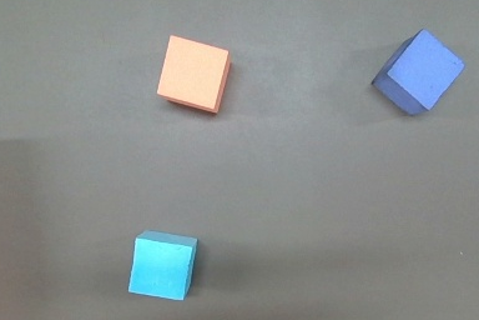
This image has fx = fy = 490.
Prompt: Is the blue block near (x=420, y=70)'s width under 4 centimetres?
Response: No

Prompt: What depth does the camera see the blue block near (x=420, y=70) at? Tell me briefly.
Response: From the lens, the blue block near (x=420, y=70) is about 49.0 centimetres away.

